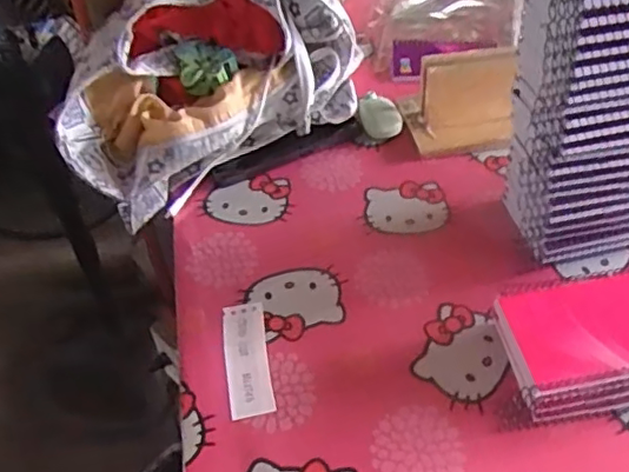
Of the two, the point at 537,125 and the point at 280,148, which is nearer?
the point at 537,125

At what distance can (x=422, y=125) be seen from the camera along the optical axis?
70.4cm

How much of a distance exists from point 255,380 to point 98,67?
0.329m

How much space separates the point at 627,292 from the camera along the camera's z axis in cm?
46.5

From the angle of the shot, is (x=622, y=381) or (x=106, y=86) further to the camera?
(x=106, y=86)

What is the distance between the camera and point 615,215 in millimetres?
530

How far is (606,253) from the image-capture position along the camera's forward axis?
21.80 inches

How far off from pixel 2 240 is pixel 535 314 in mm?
1757

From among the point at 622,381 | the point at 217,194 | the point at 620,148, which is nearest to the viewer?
the point at 622,381

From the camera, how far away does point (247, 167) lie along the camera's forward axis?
67.2 cm

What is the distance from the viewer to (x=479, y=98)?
682 mm

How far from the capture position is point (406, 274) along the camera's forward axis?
22.05 inches

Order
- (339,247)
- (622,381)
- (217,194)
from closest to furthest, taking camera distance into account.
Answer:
(622,381) < (339,247) < (217,194)

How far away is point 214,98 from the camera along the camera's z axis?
0.655 m

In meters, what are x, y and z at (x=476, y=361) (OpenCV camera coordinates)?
(0.123, 0.096, 0.488)

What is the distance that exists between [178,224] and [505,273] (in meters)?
0.305

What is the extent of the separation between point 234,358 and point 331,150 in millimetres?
270

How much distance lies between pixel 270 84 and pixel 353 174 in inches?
5.07

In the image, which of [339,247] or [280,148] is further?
[280,148]

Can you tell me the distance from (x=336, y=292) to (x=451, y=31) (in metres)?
0.496

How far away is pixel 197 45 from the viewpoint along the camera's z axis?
27.29 inches

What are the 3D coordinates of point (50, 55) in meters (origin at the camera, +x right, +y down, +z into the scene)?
(-0.434, -0.296, 1.146)

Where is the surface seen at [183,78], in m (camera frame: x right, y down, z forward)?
(-0.129, -0.156, 0.678)
